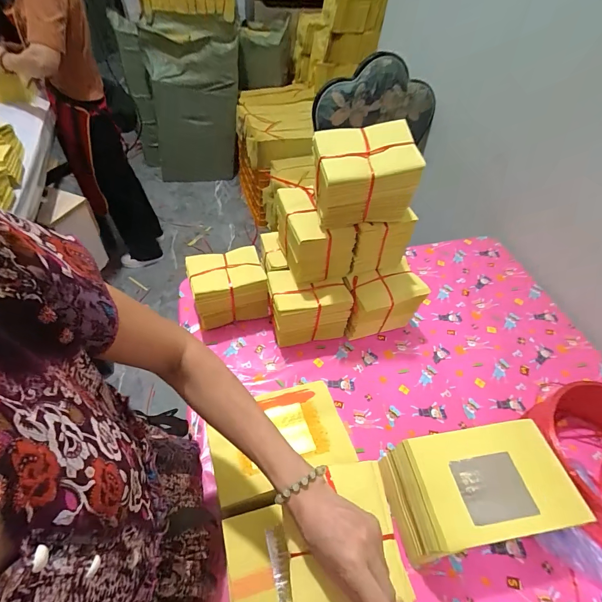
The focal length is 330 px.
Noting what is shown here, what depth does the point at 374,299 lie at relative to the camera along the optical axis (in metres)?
0.719

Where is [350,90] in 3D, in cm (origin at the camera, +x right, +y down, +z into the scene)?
(16.0, -70.2, 118.8)

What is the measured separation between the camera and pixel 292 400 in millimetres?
597

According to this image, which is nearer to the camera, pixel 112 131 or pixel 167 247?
pixel 112 131

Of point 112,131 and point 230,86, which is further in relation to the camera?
point 230,86

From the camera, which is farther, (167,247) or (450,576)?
(167,247)

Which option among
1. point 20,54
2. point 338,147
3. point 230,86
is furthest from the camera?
point 230,86

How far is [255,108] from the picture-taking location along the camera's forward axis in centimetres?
212.5

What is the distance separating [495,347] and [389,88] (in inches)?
35.15

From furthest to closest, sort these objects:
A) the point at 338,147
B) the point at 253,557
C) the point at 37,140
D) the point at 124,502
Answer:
the point at 37,140 > the point at 338,147 > the point at 253,557 > the point at 124,502

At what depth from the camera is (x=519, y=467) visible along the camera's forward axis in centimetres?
52.2

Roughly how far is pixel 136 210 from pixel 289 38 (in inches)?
55.03

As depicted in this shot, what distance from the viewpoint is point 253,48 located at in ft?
7.592

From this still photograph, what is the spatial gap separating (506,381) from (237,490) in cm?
64.5

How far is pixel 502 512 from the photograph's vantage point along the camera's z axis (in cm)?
48.0

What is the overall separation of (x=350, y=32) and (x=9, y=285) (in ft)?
7.920

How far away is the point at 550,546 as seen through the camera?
55.4 centimetres

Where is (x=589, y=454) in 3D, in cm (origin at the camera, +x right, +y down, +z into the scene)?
(57.9, 31.4, 67.8)

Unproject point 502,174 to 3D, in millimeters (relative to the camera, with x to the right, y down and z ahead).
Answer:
(465, -288, 824)

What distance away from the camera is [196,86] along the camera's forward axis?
6.735ft

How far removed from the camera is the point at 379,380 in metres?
0.750

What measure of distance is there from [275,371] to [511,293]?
688mm

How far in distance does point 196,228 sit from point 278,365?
5.566 ft
